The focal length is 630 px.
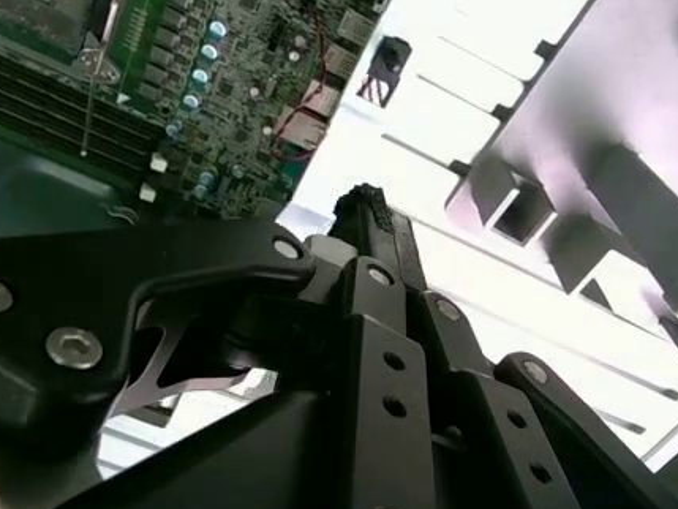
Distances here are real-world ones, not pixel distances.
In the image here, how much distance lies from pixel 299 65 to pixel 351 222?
0.650 feet

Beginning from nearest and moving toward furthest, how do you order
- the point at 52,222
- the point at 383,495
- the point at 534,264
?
the point at 383,495 → the point at 52,222 → the point at 534,264

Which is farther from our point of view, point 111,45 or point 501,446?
point 111,45

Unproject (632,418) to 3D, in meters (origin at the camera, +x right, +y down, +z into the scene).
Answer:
(0.224, 0.125, 0.474)

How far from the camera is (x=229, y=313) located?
109mm

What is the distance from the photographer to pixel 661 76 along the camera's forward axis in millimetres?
342

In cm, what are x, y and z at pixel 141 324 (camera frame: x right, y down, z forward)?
(-3.0, 1.1, 9.3)

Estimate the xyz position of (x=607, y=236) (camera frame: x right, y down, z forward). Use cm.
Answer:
(15.6, -1.0, 36.5)

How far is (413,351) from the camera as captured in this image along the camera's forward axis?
10.2cm

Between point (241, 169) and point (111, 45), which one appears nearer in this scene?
point (111, 45)

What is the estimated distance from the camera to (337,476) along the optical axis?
7.1 centimetres

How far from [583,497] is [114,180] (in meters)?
0.324

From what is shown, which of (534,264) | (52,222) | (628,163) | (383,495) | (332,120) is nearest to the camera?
(383,495)

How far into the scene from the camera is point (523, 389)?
116mm

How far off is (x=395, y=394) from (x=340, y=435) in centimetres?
1.3

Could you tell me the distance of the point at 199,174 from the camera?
0.355 metres

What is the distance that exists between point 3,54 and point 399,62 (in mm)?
250

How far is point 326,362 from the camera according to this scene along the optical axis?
0.353 feet

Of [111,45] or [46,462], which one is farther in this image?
[111,45]

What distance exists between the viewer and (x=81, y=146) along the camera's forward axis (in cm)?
35.4

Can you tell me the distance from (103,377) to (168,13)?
28.1cm

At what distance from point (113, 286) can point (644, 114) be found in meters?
0.343

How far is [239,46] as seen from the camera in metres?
0.327
